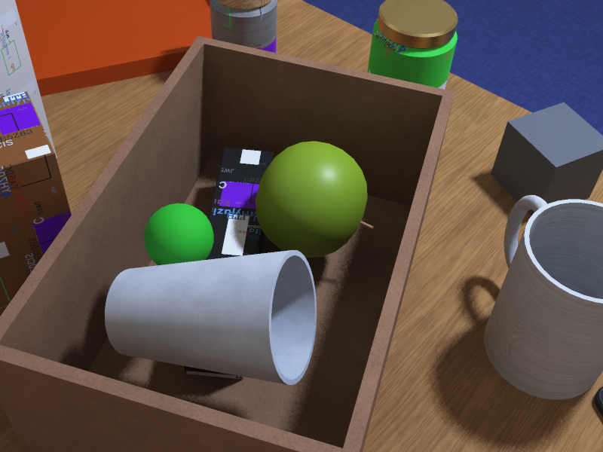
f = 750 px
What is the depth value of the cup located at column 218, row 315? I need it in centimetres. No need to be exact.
39 cm
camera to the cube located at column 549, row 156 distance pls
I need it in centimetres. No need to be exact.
59 cm
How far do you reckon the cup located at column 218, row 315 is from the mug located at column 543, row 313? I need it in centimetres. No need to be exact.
20 cm
